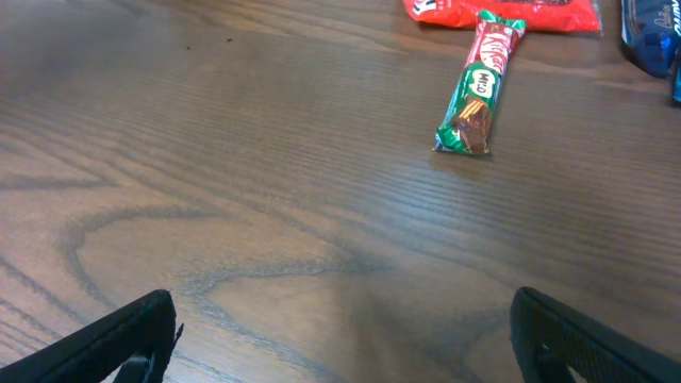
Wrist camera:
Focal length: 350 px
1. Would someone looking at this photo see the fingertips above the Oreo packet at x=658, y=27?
no
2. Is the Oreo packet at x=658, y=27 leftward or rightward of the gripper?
right
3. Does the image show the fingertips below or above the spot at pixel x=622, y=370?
above
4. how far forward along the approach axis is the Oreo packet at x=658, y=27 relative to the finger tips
19.4 centimetres
